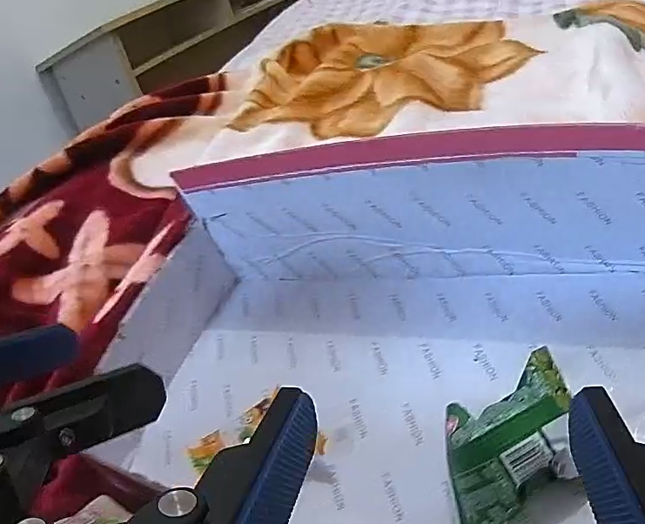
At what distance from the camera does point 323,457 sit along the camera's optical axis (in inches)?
9.07

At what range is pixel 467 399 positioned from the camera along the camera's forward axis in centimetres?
22.2

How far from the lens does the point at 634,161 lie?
188 millimetres

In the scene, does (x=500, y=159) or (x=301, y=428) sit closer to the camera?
(x=301, y=428)

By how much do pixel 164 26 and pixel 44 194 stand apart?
1235mm

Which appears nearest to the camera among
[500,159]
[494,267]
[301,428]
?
[301,428]

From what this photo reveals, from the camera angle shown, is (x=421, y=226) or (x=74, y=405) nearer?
(x=74, y=405)

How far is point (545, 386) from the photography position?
175 millimetres

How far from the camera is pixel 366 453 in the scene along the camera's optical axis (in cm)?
22.3

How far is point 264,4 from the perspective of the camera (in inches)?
74.71

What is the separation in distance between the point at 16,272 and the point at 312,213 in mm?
334

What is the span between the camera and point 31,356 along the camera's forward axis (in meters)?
0.20

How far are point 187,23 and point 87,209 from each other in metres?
1.36

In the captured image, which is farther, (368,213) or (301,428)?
(368,213)

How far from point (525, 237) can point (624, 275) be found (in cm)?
5.5

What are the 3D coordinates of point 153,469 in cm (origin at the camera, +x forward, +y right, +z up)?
(26.5, -9.5, -10.9)

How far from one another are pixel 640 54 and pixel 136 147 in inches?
21.90

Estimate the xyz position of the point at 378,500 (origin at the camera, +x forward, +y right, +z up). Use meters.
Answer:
(0.203, 0.019, -0.097)

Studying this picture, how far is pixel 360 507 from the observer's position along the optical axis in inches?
8.05

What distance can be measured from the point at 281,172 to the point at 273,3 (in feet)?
6.35

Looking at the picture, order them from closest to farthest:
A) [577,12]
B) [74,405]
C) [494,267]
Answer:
[74,405] → [494,267] → [577,12]

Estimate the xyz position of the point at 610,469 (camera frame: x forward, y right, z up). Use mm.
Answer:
(77, 48, -36)

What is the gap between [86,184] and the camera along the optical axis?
55.8 centimetres
